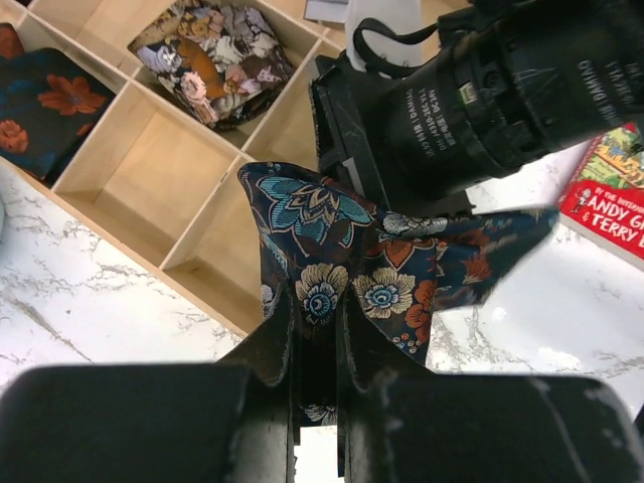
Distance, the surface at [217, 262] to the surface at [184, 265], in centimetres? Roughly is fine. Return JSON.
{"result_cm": 3}
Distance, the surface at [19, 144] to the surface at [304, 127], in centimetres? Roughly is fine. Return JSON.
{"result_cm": 21}
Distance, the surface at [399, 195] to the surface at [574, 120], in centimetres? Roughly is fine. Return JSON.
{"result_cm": 7}
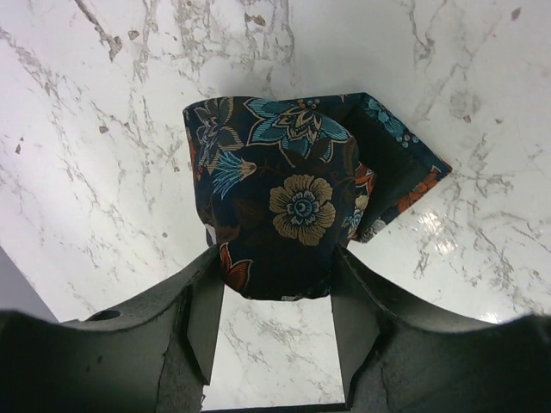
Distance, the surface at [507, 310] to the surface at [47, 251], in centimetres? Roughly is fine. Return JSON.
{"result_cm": 43}
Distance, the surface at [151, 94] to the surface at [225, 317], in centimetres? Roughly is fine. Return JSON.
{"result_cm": 18}
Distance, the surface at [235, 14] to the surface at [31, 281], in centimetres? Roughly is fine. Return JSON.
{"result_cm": 43}
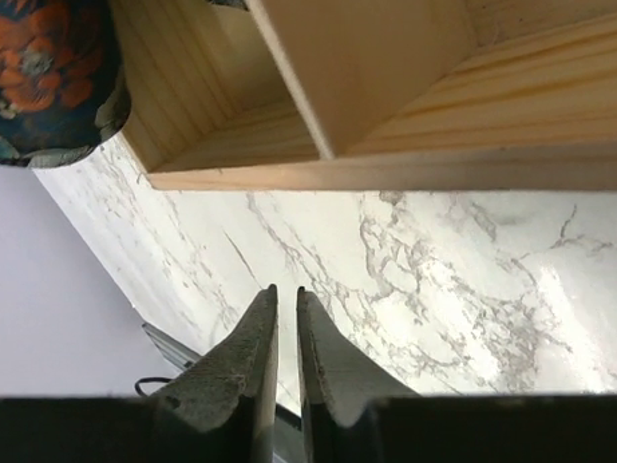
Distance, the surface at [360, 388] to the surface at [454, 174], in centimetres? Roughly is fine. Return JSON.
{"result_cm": 3}
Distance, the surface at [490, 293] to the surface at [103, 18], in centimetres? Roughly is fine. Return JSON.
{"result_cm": 14}
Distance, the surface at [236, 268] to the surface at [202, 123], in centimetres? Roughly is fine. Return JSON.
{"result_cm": 16}
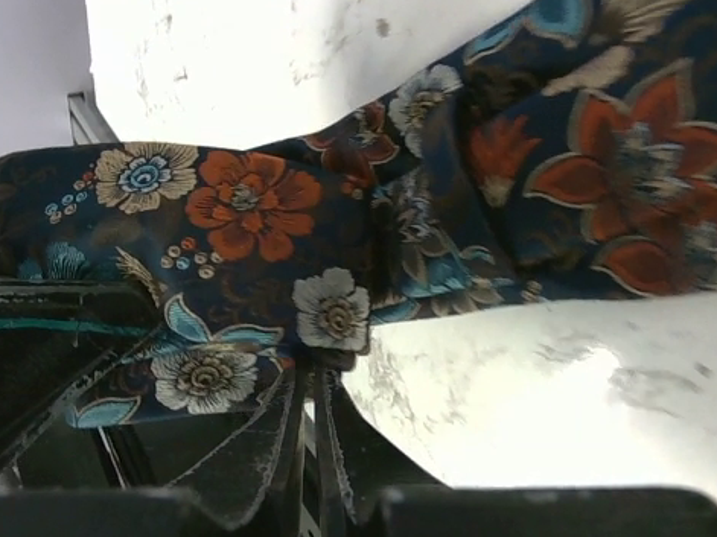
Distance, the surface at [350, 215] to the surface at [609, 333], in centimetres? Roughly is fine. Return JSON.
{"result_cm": 7}
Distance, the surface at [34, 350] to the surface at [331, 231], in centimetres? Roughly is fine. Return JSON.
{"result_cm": 7}
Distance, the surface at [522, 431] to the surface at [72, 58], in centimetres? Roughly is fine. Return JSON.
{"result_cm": 47}
